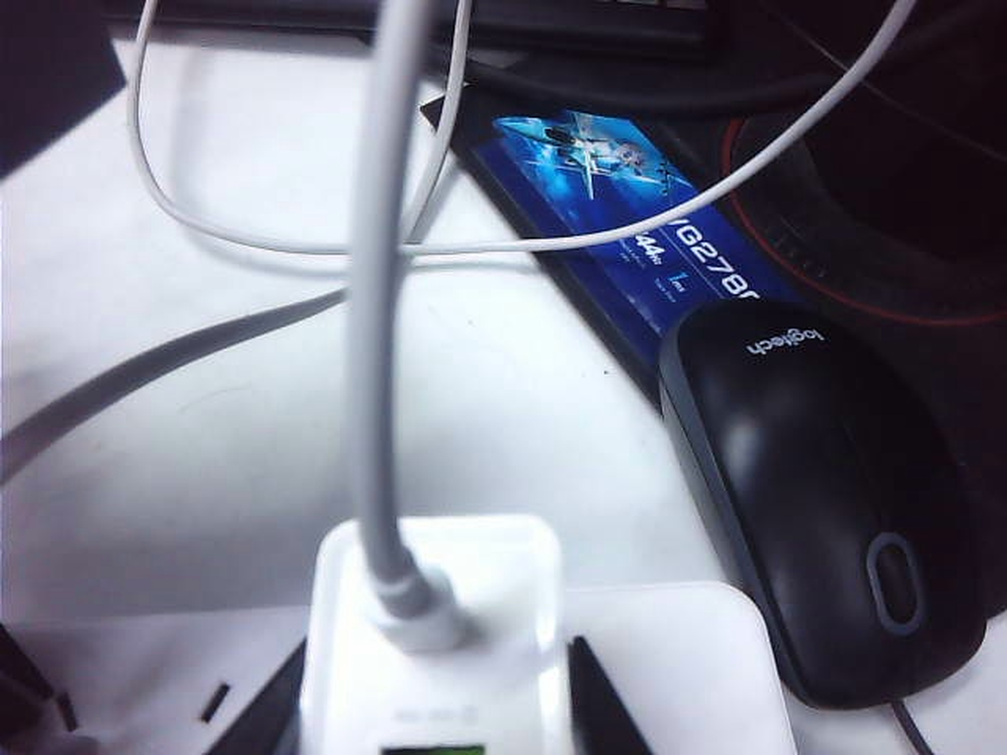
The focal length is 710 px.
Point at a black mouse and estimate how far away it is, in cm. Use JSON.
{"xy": [820, 464], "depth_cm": 15.4}
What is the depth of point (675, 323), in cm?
18.4
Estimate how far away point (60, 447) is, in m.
0.184
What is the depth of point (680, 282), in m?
0.205
